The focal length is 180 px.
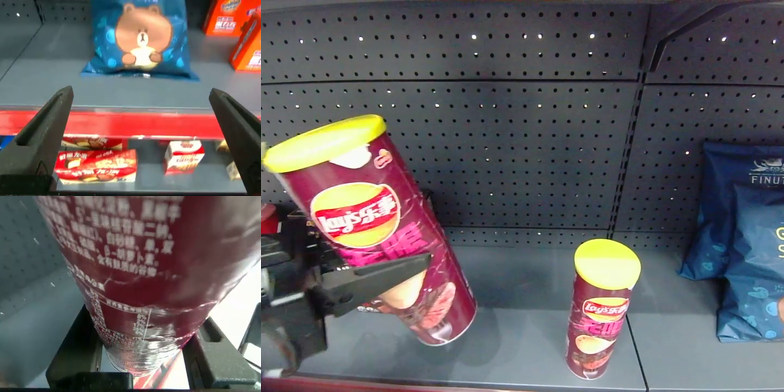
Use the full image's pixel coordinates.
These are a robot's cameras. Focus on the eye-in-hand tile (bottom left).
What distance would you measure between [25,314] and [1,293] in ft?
0.218

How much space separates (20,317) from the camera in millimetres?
381

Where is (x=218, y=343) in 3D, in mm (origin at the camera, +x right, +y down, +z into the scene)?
(38, 22, 79)

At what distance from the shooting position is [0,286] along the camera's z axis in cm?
33.7

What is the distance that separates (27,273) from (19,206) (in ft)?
0.437

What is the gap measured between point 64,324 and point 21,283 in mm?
125

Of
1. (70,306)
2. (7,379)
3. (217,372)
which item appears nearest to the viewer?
(217,372)

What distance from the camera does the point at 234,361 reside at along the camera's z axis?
0.234 ft

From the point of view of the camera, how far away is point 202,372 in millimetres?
74

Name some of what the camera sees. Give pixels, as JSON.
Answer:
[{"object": "can", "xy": [141, 277]}]

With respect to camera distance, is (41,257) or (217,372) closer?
(217,372)

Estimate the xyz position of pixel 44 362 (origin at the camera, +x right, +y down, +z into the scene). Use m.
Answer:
(-0.159, 0.127, 0.323)

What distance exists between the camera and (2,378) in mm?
297

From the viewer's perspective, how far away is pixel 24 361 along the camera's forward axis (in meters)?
0.320

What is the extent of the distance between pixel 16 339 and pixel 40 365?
0.079 m

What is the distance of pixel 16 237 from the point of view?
31.6cm

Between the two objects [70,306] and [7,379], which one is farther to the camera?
[70,306]

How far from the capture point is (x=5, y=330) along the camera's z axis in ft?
1.173
